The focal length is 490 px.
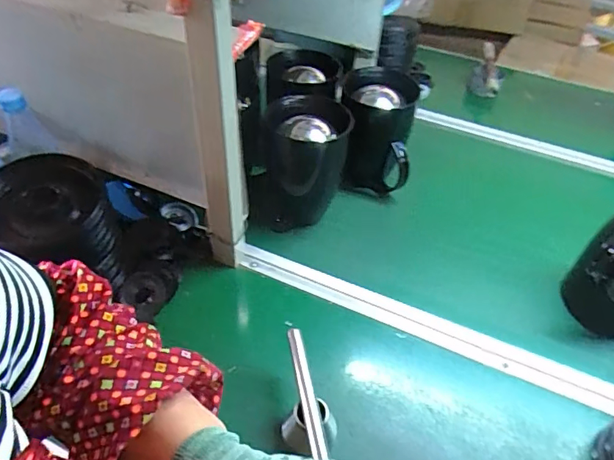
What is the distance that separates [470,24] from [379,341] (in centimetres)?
141.3

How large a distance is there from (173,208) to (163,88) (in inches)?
9.00

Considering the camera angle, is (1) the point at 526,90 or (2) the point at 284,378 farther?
(1) the point at 526,90

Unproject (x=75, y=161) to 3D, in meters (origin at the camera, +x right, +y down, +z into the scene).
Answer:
(-0.294, -0.087, 0.620)

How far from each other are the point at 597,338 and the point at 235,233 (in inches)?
21.19

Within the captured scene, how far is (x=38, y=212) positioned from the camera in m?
0.575

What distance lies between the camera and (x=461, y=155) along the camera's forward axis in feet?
3.452

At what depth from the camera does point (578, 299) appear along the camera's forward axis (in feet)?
2.336

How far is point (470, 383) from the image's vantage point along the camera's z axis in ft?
2.043

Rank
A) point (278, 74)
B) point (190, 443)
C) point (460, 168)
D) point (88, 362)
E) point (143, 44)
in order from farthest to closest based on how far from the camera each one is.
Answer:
point (460, 168), point (278, 74), point (143, 44), point (88, 362), point (190, 443)

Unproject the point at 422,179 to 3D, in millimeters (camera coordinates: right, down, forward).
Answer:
(258, -112, 1090)

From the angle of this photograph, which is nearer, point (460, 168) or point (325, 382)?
point (325, 382)

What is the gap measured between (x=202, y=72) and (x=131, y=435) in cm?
38.7

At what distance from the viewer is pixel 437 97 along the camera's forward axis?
1.204m

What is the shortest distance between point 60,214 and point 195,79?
0.738 ft

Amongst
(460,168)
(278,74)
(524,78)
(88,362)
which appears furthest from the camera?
(524,78)

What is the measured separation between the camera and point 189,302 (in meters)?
0.684

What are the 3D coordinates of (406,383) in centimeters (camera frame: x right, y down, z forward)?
(12.8, 19.6, 62.5)

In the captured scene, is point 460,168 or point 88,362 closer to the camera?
point 88,362

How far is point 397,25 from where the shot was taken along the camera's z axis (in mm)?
1111

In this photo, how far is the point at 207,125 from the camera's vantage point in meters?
0.612

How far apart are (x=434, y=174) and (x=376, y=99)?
0.328 meters

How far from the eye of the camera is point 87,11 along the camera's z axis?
0.613 m
